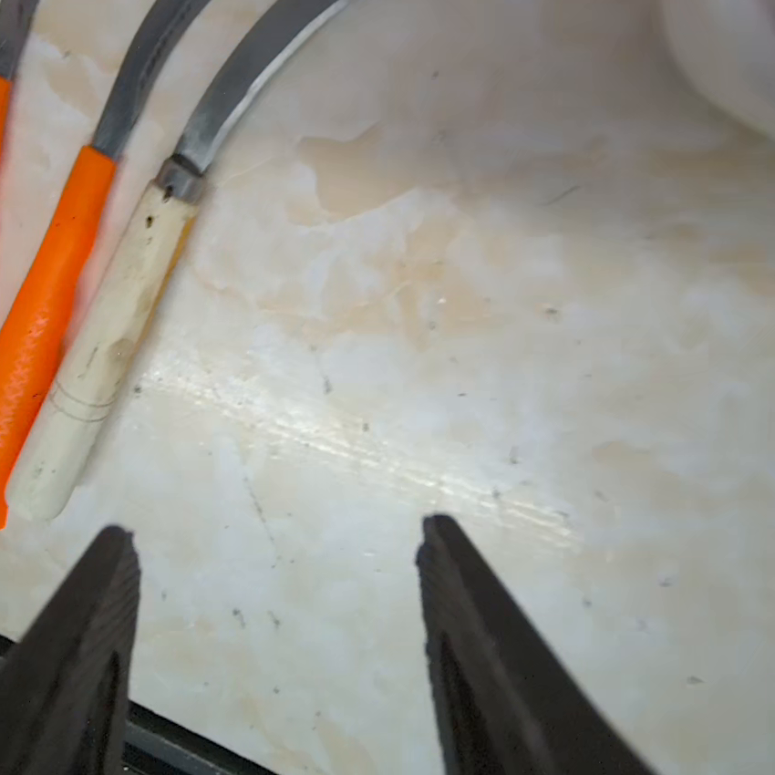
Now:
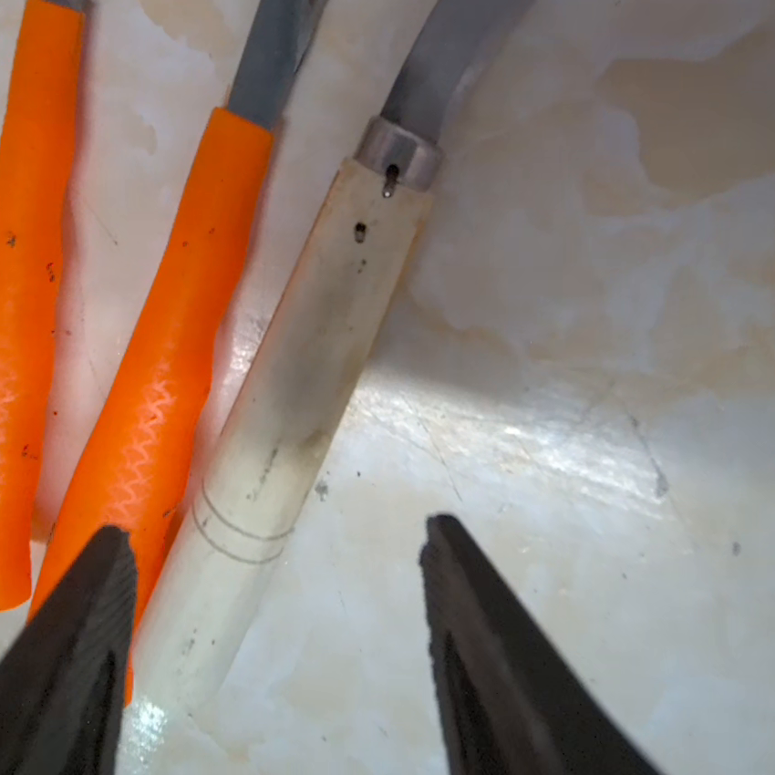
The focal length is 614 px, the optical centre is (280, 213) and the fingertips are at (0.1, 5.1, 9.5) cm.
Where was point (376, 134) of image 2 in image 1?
[165, 167]
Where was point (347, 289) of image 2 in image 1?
[141, 255]
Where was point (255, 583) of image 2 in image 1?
[83, 434]
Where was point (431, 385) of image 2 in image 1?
[202, 322]
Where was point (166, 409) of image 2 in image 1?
[41, 329]
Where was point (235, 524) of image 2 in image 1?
[71, 394]
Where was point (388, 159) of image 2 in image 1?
[168, 181]
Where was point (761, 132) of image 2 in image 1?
[376, 183]
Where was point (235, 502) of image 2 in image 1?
[71, 381]
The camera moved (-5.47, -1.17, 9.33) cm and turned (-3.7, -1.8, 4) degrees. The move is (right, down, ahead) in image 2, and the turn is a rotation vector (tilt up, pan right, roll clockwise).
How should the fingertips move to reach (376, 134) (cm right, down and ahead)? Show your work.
Match in image 1: (165, 167)
Lens distortion: small
Corrected for the turn = (165, 167) rotated by (3.7, 1.8, -4) degrees = (180, 135)
Shift in x = 180 − 376 = -196 px
Pixels from centre = 180 − 280 = -100 px
Depth = (focal length × move right − pixels from centre × move ahead) ÷ shift = (614 × (-5.47) − (-100) × 9.33) ÷ (-196) = (-3358.58 − (-933)) ÷ (-196) = -2425.58 ÷ (-196) = 12.4 cm
Right of the camera = (x − centre x) × depth ÷ focal length = (376 − 280) × 12.4 ÷ 614 = 1.9 cm
Down from the camera = (y − centre y) × depth ÷ focal length = (134 − 213) × 12.4 ÷ 614 = -1.6 cm
From the fingertips = (right, down, depth) − fingertips = (1.9, -1.6, 12.4) − (0.1, 5.1, 9.5) = (1.8, -6.7, 2.9) cm
Is that point where the fingertips would close? no
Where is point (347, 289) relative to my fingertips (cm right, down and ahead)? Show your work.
Match in image 1: (141, 255)
Lens distortion: small
Corrected for the turn = (141, 255) rotated by (3.7, 1.8, -4) degrees = (163, 224)
Shift in x = 163 − 347 = -184 px
Pixels from centre = 163 − 280 = -117 px
Depth = (focal length × move right − pixels from centre × move ahead) ÷ shift = (614 × (-5.47) − (-117) × 9.33) ÷ (-184) = (-3358.58 − (-1091.61)) ÷ (-184) = -2266.97 ÷ (-184) = 12.3 cm
Right of the camera = (x − centre x) × depth ÷ focal length = (347 − 280) × 12.3 ÷ 614 = 1.3 cm
Down from the camera = (y − centre y) × depth ÷ focal length = (289 − 213) × 12.3 ÷ 614 = 1.5 cm
From the fingertips = (right, down, depth) − fingertips = (1.3, 1.5, 12.3) − (0.1, 5.1, 9.5) = (1.2, -3.6, 2.8) cm
Is that point where the fingertips would close? no
